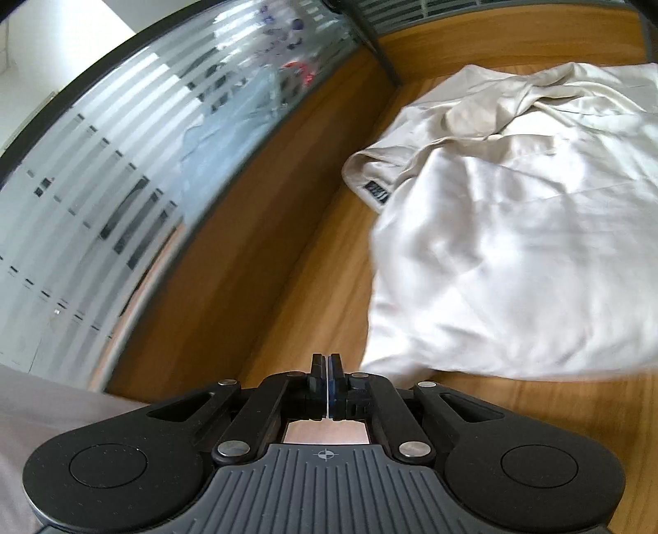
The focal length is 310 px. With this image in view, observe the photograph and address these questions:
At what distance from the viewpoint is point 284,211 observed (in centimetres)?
36.8

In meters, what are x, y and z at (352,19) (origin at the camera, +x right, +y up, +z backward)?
(0.040, 0.488, -0.417)

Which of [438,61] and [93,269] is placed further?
[438,61]

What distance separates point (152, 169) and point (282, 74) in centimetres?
22.9

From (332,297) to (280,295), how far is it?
8.0 cm

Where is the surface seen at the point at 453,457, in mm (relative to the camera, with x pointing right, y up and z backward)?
(26, -37, -52)

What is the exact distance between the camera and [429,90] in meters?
0.455

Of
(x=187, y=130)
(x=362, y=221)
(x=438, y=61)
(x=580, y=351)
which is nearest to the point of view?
(x=580, y=351)

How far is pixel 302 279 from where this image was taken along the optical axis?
0.355m

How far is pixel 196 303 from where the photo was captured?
0.296m

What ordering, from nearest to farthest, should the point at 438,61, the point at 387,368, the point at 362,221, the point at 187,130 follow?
the point at 387,368
the point at 187,130
the point at 362,221
the point at 438,61

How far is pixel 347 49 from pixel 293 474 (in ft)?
1.919

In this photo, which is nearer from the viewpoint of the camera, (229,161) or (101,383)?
(101,383)

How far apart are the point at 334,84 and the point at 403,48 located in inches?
7.75

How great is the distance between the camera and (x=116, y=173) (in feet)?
0.724

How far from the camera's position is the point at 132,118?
0.716 ft

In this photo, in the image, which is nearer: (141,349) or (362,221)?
(141,349)

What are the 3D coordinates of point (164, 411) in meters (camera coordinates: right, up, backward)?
(-0.044, -0.035, -0.067)

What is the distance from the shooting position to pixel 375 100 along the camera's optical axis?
0.481m

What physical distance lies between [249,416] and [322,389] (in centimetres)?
3.3

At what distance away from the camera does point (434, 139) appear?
353 mm

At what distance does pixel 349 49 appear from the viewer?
1.416ft

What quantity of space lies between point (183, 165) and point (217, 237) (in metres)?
0.087
